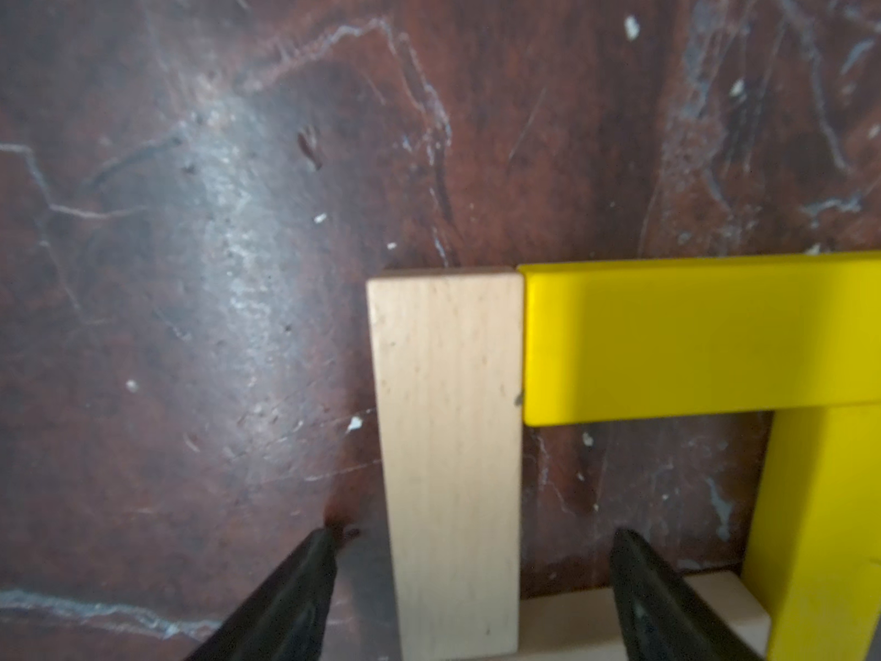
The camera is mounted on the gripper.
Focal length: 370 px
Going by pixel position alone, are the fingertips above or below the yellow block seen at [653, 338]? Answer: Below
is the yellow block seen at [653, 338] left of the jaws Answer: No
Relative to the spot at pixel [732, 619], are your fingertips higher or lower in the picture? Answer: Higher
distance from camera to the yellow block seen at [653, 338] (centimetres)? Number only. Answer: 7.4
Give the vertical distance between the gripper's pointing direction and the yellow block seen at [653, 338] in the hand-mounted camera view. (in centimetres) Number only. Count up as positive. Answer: 5.3
